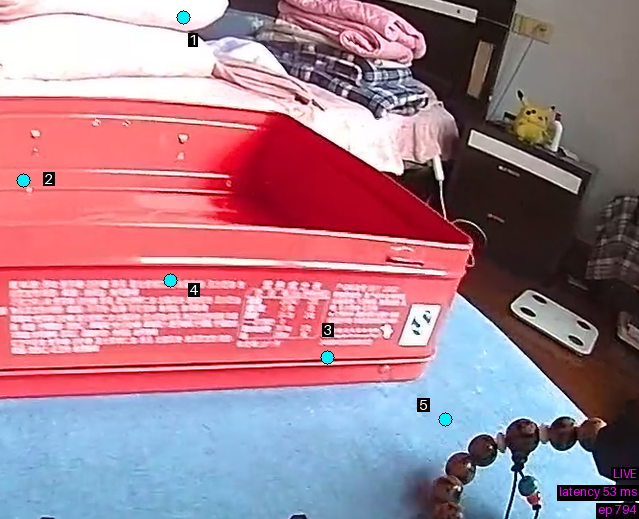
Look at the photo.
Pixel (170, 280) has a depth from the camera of 192 mm.
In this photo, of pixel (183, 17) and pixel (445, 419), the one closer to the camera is pixel (445, 419).
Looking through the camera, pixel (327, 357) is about 238 mm away.
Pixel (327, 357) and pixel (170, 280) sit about 77 mm from each other.
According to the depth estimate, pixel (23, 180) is 361 mm from the camera.
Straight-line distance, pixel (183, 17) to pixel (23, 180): 1125 mm.
